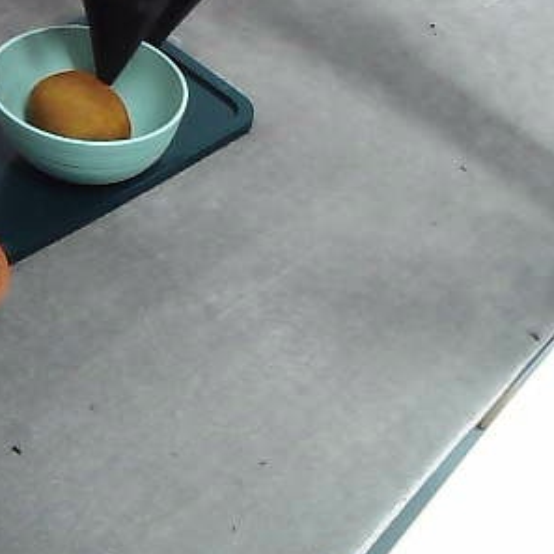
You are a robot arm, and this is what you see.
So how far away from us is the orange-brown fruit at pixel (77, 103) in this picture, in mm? 520 millimeters
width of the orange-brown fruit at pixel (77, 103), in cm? 6.1 centimeters
